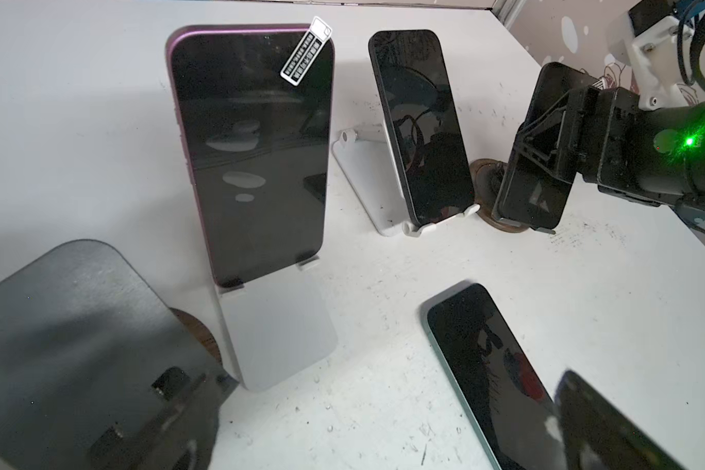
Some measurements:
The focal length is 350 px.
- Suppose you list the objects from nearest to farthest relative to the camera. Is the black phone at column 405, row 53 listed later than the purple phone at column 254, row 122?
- yes
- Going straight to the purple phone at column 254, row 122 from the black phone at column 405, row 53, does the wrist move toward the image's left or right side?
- left
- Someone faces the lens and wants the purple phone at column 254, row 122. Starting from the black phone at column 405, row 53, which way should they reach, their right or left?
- right
